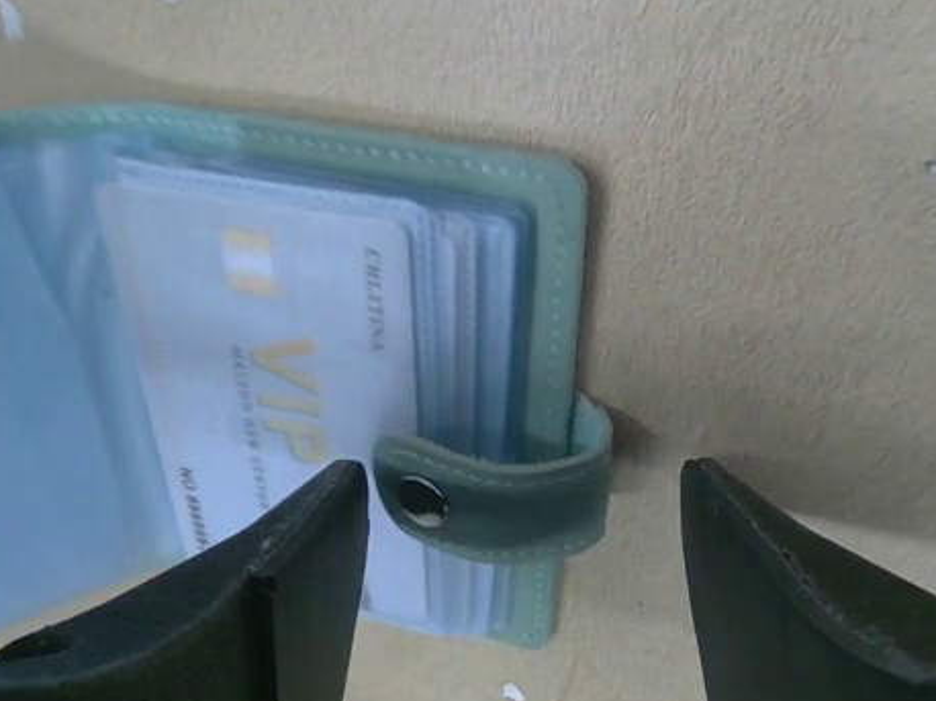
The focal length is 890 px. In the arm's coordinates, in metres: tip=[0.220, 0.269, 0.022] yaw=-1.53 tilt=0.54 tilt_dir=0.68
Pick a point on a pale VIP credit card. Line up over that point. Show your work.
Pale VIP credit card: pixel (264, 285)
Where the gripper would land: (522, 477)
Error right in the picture ≈ -0.044 m
Error up in the picture ≈ 0.030 m
Picture right, in the arm's axes = (cos(yaw), sin(yaw)) = (cos(-1.53), sin(-1.53)) = (0.041, -0.999)
Picture up, in the arm's axes = (-sin(yaw), cos(yaw)) = (0.999, 0.041)
Move = error right * picture right + error up * picture up = -0.044 * (0.041, -0.999) + 0.030 * (0.999, 0.041) = (0.028, 0.045) m
New position = tip + move = (0.220, 0.269) + (0.028, 0.045) = (0.248, 0.314) m
Length of the move = sqrt(0.028^2 + 0.045^2) = 0.053 m
Already lined up (within 0.02 m)? 0.053 >= 0.02, so no
